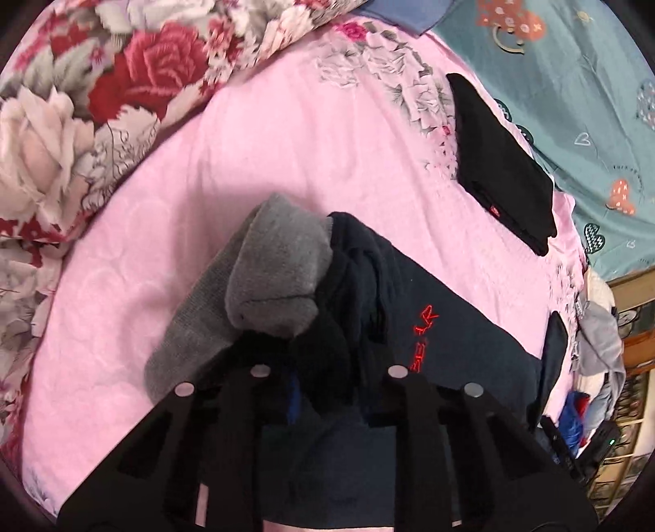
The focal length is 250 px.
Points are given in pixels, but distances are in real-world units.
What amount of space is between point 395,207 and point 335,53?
199mm

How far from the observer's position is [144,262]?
120 mm

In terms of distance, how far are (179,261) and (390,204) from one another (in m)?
0.164

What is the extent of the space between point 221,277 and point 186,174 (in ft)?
0.276

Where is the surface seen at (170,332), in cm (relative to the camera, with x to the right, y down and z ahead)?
(-7.3, 3.4, 9.8)

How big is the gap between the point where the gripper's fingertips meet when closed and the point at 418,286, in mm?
76

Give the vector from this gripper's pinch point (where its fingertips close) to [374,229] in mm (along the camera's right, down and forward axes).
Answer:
(37, -59, 61)

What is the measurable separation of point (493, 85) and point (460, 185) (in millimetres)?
371

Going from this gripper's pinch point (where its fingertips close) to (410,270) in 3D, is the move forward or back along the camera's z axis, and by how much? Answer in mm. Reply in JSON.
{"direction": "forward", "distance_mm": 37}

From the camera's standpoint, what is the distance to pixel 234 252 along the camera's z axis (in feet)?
0.362

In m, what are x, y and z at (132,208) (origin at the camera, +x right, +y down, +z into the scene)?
(-0.121, -0.033, 0.121)

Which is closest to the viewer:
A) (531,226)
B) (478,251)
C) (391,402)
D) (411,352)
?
(391,402)

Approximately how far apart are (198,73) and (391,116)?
0.634 feet

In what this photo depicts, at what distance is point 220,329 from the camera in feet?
0.339

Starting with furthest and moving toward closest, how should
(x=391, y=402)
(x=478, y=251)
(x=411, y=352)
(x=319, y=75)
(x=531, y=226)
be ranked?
1. (x=531, y=226)
2. (x=478, y=251)
3. (x=319, y=75)
4. (x=411, y=352)
5. (x=391, y=402)

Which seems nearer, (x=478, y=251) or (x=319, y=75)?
(x=319, y=75)

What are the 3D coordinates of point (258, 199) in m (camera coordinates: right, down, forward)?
(-0.045, -0.040, 0.159)

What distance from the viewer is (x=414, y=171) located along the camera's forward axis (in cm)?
22.4

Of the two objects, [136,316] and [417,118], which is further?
[417,118]

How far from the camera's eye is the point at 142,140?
4.36 inches

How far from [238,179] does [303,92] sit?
0.365 ft

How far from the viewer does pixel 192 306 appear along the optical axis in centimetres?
10.2

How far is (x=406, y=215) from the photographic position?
0.682 feet

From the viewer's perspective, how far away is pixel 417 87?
0.816 feet

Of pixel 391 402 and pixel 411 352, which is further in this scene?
pixel 411 352

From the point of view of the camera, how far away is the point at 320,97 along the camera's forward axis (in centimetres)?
19.7

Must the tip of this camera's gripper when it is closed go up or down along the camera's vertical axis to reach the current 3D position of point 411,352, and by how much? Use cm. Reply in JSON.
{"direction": "down", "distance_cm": 2.6}
